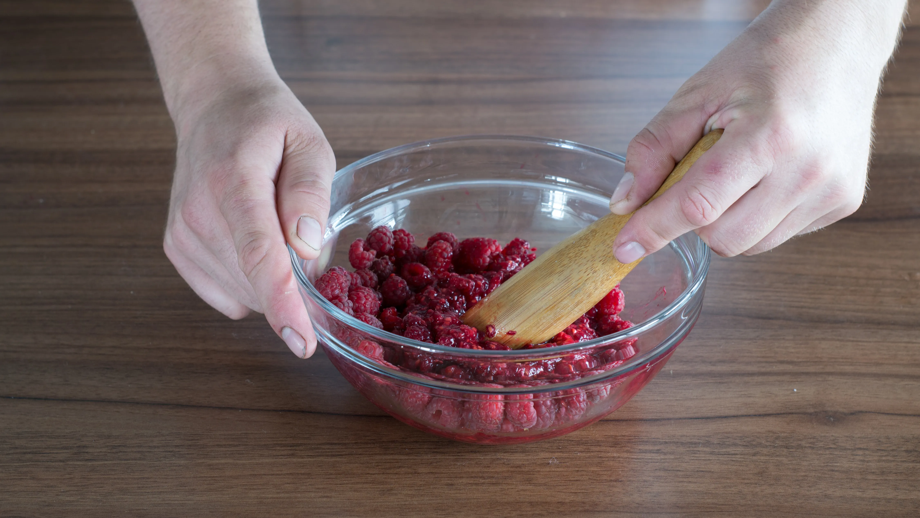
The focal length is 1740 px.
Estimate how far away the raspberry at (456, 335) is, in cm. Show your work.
Edge pixels: (437, 333), (477, 337)
Real size: about 1.9 cm
Apparent size = sqrt((477 - 437)^2 + (337 - 333)^2) = 40 px
Distance from the camera = focal length * real size / apparent size = 1740 * 1.9 / 40 = 82.7 cm
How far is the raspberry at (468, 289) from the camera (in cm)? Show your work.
Edge pixels: (453, 273), (480, 299)
Real size: about 1.9 cm
Apparent size = sqrt((480 - 453)^2 + (299 - 273)^2) = 37 px
Distance from the camera = focal length * real size / apparent size = 1740 * 1.9 / 37 = 89.4 cm
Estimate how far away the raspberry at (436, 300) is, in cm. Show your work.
Edge pixels: (406, 301), (466, 304)
Real size: about 2.9 cm
Apparent size = sqrt((466 - 406)^2 + (304 - 301)^2) = 60 px
Distance from the camera = focal length * real size / apparent size = 1740 * 2.9 / 60 = 84.1 cm
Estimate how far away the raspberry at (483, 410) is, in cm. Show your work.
Edge pixels: (462, 415), (504, 415)
Real size: about 1.9 cm
Apparent size = 504 - 462 = 42 px
Distance from the camera = focal length * real size / apparent size = 1740 * 1.9 / 42 = 78.7 cm
